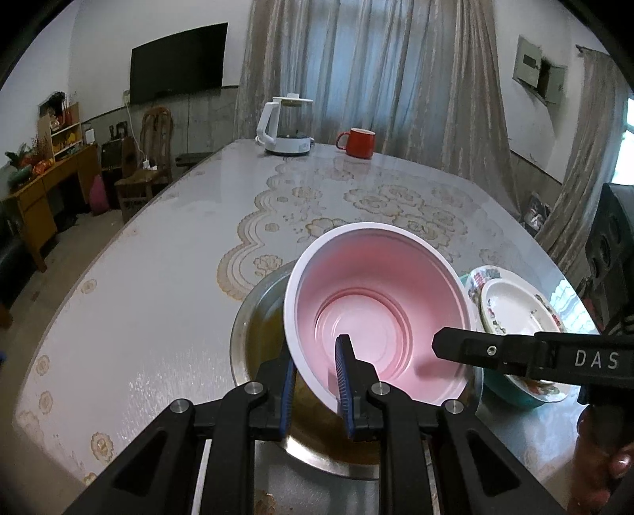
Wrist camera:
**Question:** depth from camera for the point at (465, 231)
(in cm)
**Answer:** about 42.0 centimetres

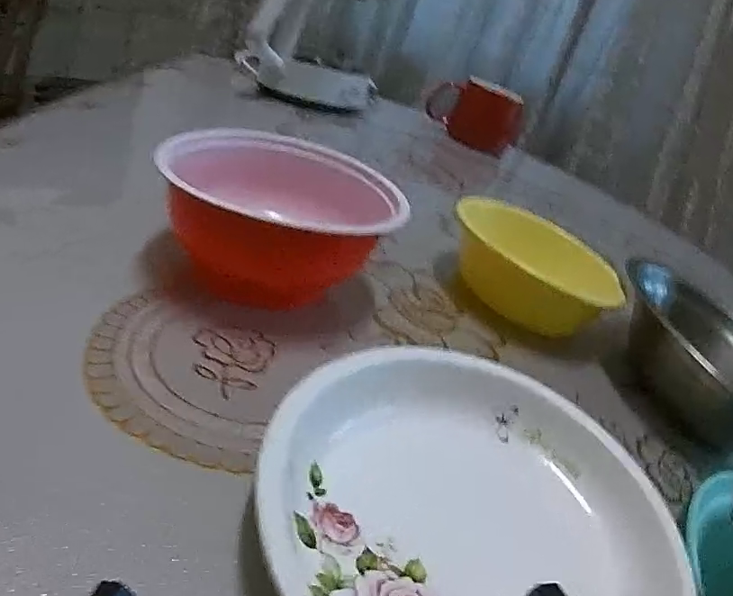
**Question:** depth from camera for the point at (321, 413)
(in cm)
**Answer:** about 16.9 centimetres

